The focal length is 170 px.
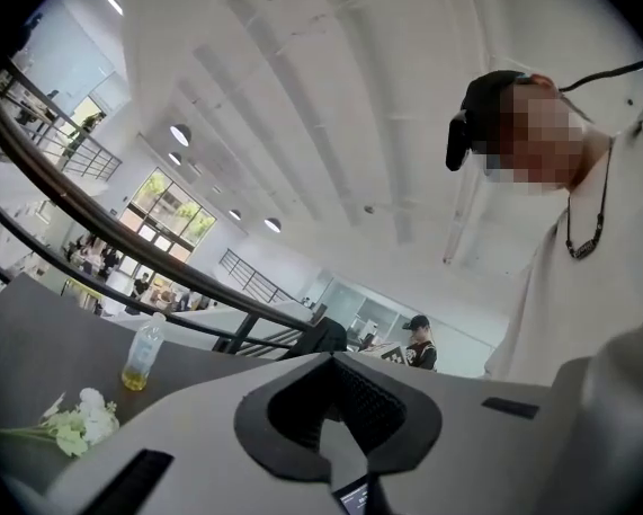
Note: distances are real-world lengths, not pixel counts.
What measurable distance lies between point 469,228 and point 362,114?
2.343 m

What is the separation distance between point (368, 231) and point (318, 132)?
265.8cm

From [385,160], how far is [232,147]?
402.8cm

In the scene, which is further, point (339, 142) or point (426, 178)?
point (339, 142)

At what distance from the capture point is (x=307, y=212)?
17.104 ft

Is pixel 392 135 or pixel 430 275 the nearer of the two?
pixel 392 135

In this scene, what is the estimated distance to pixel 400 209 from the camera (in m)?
2.903

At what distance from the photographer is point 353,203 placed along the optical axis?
383.9cm

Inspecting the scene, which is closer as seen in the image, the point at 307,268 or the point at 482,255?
the point at 482,255

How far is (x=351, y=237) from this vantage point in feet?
15.305

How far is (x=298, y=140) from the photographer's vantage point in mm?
3113

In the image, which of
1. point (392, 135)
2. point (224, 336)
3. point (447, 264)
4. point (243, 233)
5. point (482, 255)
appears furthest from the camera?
point (243, 233)

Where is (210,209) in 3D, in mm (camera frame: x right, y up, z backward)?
(-4410, 1954, -6086)

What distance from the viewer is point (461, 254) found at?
8.717ft

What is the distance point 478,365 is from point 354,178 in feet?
13.992

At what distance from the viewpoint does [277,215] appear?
20.289ft

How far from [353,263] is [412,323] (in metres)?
2.825

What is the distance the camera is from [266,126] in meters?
3.171

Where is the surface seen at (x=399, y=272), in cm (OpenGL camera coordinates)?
(173.0, -31.5, -356.4)

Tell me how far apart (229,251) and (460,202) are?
7.552 metres

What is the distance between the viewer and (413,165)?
7.213 feet

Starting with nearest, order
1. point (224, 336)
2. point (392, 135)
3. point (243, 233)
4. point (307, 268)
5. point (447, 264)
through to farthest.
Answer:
point (224, 336), point (392, 135), point (447, 264), point (307, 268), point (243, 233)

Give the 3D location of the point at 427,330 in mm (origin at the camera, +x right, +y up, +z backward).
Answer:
(1039, -715, -1411)
